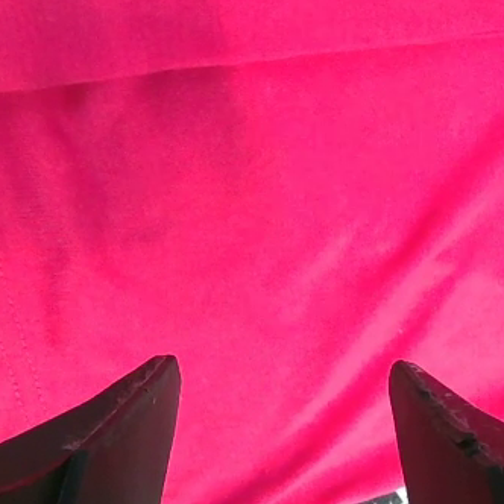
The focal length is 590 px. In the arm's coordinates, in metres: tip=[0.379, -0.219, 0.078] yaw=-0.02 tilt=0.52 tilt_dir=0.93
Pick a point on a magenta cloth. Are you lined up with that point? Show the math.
Magenta cloth: pixel (293, 161)
Where the gripper would land: (227, 278)
Gap right in the picture ≈ 0.022 m
Gap up in the picture ≈ 0.038 m
Picture right, in the arm's axes = (cos(yaw), sin(yaw)) = (cos(-0.02), sin(-0.02)) = (1.000, -0.020)
Picture up, in the arm's axes = (-sin(yaw), cos(yaw)) = (0.020, 1.000)
Move = gap right · picture right + gap up · picture up = 0.022 · (1.000, -0.020) + 0.038 · (0.020, 1.000) = (0.023, 0.038) m
Goal = tip + move = (0.379, -0.219) + (0.023, 0.038) = (0.402, -0.181) m
Distance to move = √(0.023² + 0.038²) = 0.044 m
Lined up (within 0.02 m)? 0.044 ≥ 0.02, so no
